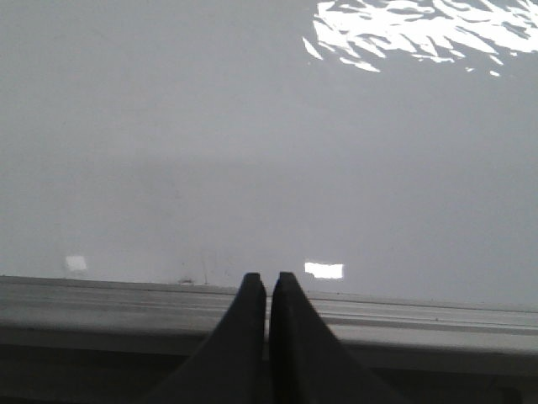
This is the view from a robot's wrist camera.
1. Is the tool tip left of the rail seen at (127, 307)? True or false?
False.
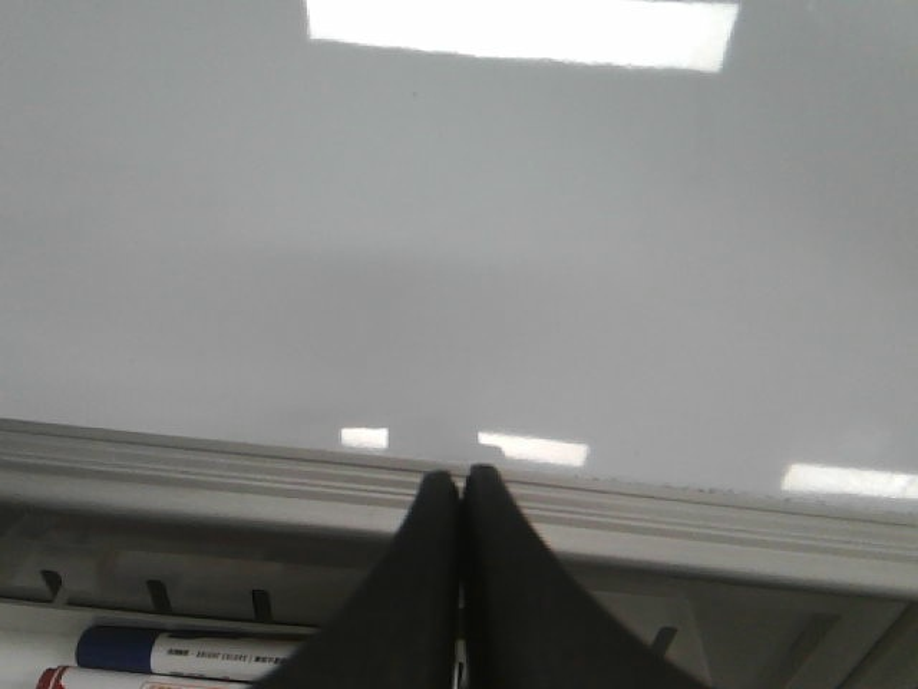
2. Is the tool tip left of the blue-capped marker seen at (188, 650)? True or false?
False.
